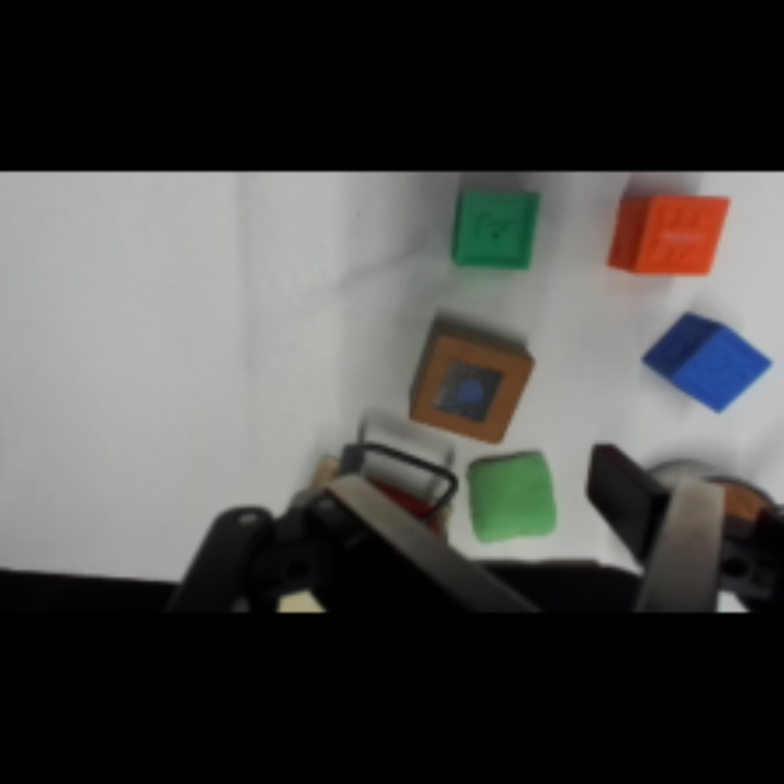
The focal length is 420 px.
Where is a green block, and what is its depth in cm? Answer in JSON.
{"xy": [491, 229], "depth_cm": 31.6}
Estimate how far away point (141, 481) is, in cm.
48.0
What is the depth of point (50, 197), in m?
0.377
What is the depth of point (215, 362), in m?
0.423
